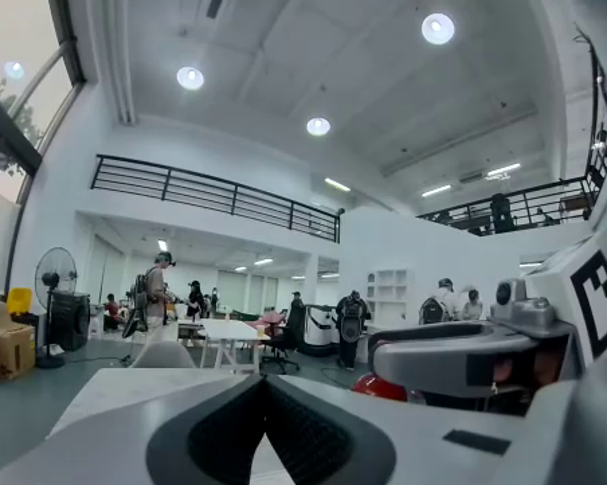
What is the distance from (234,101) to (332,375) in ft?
21.650

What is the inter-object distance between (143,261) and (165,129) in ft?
15.395

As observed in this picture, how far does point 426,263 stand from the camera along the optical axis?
3835 mm

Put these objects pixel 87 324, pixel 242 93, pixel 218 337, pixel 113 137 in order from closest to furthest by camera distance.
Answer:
pixel 218 337
pixel 87 324
pixel 113 137
pixel 242 93

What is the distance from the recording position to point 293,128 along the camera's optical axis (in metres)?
5.677

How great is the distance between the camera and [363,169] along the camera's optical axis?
710.1 cm

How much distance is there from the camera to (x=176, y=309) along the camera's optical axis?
7286mm

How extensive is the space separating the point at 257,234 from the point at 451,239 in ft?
13.327

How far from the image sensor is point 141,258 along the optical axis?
19.491 ft

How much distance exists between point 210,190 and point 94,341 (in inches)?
156.72

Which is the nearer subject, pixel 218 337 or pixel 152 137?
pixel 218 337

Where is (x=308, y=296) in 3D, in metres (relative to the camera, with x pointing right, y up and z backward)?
(0.144, -1.380, -5.144)

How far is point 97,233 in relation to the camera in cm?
358.9

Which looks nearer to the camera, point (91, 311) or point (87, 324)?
point (87, 324)

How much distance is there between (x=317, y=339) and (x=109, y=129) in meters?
6.695

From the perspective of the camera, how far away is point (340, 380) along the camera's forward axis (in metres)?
2.696

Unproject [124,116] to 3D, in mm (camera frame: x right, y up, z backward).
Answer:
(-3861, 3140, -3270)

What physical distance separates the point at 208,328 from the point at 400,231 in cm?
423.5

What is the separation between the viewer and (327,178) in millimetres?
6503

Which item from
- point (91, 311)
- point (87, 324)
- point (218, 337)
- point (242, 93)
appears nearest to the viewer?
point (218, 337)

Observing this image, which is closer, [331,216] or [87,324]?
[87,324]

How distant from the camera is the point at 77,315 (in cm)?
171.6

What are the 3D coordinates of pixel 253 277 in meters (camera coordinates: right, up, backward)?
(-1.898, -1.313, -7.439)
